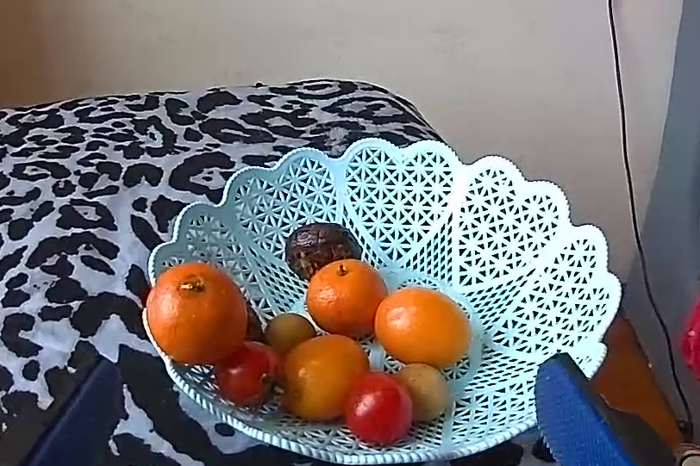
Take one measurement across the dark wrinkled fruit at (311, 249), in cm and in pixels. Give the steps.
True span ~ 3.7 cm
Edge pixels: (286, 261), (350, 233)
Span in pixels = sqrt((350 - 286)**2 + (261 - 233)**2) = 70 px
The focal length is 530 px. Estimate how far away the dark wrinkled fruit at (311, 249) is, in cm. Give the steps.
Depth = focal length * true span / span in pixels = 530 * 3.7 / 70 = 28.0 cm
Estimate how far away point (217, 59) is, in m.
1.06
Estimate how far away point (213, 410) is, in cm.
17.9
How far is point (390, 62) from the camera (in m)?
1.05
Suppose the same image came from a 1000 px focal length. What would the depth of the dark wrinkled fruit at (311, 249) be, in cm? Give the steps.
Depth = focal length * true span / span in pixels = 1000 * 3.7 / 70 = 52.9 cm
